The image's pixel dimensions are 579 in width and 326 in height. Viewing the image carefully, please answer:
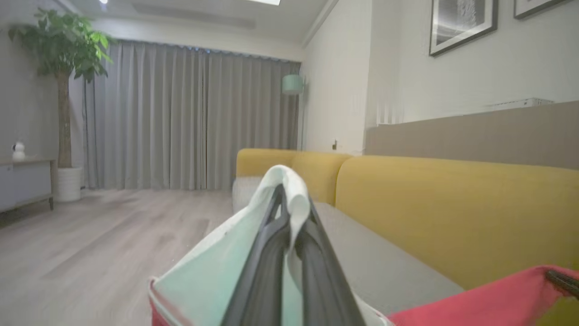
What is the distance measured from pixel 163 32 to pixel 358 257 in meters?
3.646

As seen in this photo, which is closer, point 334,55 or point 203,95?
point 334,55

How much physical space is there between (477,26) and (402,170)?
0.961 metres

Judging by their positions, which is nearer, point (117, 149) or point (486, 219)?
point (486, 219)

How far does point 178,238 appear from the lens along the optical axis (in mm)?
1569

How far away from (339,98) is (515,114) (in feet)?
4.979

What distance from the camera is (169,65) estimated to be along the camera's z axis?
3.026m

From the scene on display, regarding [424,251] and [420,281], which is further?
[424,251]

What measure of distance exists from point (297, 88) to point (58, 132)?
9.130ft

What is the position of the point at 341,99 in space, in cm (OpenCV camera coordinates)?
(49.1, -70.2, 211.5)

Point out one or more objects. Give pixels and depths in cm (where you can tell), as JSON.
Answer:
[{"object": "red cloth", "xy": [497, 299]}, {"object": "potted plant", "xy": [64, 91], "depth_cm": 219.1}]

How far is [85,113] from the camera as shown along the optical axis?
9.282 feet

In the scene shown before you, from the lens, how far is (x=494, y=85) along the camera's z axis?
1.071m

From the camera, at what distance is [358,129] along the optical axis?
180.8 cm

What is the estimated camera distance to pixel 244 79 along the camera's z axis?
327.6 centimetres

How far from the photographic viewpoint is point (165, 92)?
3045mm

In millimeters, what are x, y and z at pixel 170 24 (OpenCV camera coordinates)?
(-1616, -2011, 2910)

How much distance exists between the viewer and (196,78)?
122.94 inches
